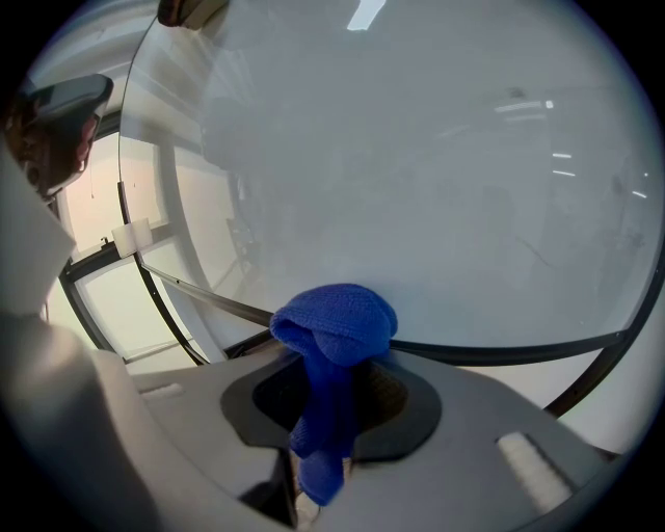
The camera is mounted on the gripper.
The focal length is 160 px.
[INFO] farthest of the surface at [395, 296] and the surface at [210, 335]: The surface at [210, 335].
[INFO] lens-to-bunched blue cloth at [337, 324] distance: 8cm.
[INFO] the surface at [322, 155] distance from viewpoint: 7cm.
[INFO] camera depth of the surface at [320, 196]: 9cm.
